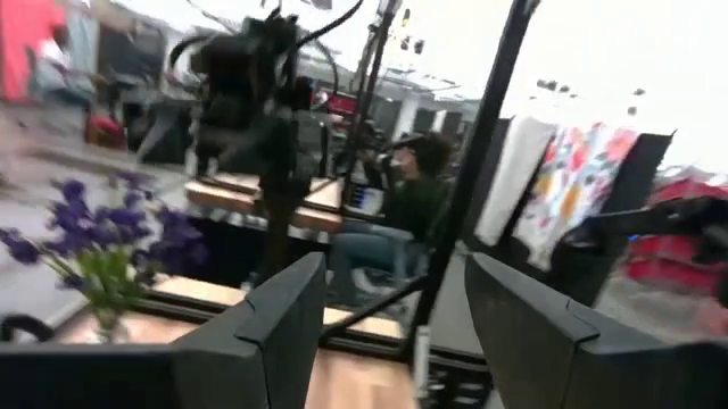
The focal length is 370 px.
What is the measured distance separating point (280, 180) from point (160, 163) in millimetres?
95

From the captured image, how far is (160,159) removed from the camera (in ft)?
0.94

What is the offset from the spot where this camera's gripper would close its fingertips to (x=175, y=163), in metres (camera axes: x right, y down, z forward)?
(-0.165, -0.055, 0.188)

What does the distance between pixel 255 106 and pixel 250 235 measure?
5.186 feet

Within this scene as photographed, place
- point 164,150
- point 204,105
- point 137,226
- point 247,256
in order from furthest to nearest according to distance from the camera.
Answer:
point 247,256 → point 137,226 → point 204,105 → point 164,150

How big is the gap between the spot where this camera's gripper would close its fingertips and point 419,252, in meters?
2.26

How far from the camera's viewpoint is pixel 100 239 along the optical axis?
1.664ft

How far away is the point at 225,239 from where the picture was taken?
71.38 inches

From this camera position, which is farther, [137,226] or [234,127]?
[137,226]

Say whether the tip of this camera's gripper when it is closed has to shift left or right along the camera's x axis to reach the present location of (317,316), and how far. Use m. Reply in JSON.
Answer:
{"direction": "left", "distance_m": 0.022}

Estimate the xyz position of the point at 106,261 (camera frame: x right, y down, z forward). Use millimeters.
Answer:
(-370, 77, 519)

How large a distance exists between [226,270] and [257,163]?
5.413 feet

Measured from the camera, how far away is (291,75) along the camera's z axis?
37.9 cm

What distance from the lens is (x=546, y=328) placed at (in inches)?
2.61

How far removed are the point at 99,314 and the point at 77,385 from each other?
26.09 inches

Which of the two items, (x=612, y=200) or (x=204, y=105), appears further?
(x=612, y=200)

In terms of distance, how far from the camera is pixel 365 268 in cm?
228.4

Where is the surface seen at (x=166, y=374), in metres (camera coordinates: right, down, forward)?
(-0.019, 0.016, 0.035)

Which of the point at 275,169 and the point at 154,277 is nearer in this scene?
the point at 275,169

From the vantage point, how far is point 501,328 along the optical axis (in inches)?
3.28

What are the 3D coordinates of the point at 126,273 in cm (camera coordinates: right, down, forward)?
(-35.1, 9.6, 53.5)

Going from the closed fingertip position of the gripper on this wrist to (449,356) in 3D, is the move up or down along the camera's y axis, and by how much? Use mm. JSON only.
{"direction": "down", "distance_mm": 373}

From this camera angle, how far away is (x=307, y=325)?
0.270ft

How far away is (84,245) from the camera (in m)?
0.50

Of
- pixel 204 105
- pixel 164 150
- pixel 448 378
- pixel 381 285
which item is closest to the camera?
pixel 164 150

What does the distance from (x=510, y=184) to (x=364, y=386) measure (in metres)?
3.34
